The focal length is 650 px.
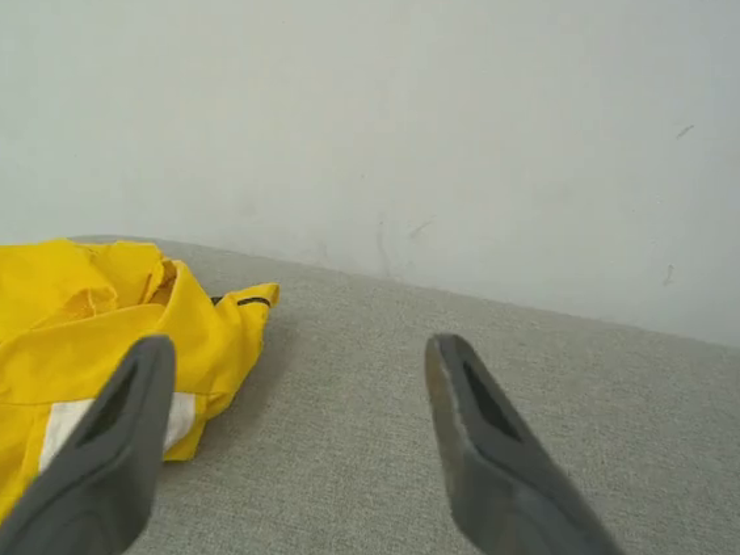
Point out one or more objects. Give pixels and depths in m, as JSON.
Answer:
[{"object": "garment", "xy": [13, 382], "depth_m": 0.262}]

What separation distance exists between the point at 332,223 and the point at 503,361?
28.5 centimetres

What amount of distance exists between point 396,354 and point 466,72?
27.6cm

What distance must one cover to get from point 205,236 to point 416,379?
0.381 metres

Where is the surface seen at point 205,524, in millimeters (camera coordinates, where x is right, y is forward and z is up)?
(-69, 270, -104)

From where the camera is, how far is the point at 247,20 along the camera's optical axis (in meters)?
0.569

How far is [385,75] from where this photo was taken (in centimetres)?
56.6

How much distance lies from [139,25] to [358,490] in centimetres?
49.3

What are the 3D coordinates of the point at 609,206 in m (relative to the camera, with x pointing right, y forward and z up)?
(0.207, 0.575, 0.061)

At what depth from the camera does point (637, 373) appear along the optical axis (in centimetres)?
41.4

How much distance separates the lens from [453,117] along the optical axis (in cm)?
57.0

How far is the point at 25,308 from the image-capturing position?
1.132 feet

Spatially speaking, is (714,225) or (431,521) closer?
(431,521)

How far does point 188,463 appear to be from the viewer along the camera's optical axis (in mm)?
297

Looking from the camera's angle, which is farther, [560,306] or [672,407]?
[560,306]

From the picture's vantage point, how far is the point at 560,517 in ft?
0.236

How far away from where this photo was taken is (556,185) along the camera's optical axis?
57.8 cm

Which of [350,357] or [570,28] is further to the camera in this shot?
[570,28]
